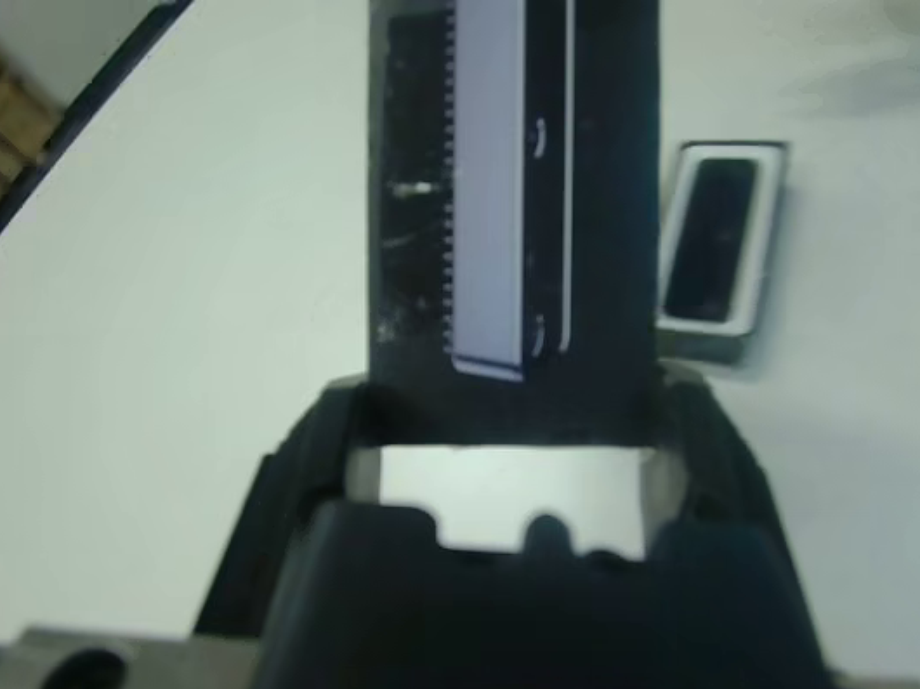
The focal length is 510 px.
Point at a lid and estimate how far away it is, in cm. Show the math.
Position in the image: (511, 191)
Edge pixels: (369, 219), (656, 223)
Size in the image = sqrt((656 - 369)**2 + (223 - 219)**2) = 287 px
True size ~ 5.5 cm
Depth = focal length * true size / size in the image = 510 * 5.5 / 287 = 9.8 cm
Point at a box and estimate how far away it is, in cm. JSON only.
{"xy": [771, 209], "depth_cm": 22.4}
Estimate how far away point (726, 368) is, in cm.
21.9
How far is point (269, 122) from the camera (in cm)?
40.0
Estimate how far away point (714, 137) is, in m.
0.27
